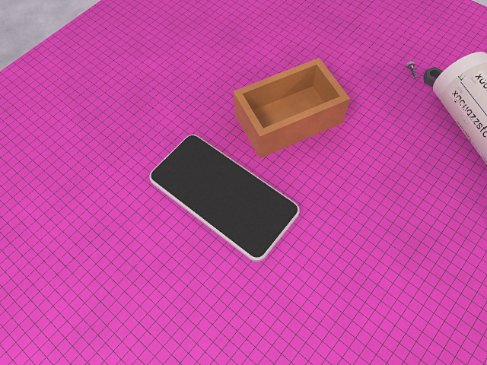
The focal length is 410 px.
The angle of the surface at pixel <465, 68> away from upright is 61 degrees.
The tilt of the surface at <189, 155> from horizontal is 0 degrees.
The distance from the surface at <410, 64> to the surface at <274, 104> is 17.0 centimeters.
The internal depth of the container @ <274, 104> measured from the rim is 3.5 centimeters.
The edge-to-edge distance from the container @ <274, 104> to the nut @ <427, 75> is 11.3 centimeters.
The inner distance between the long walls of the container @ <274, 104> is 4.8 centimeters.
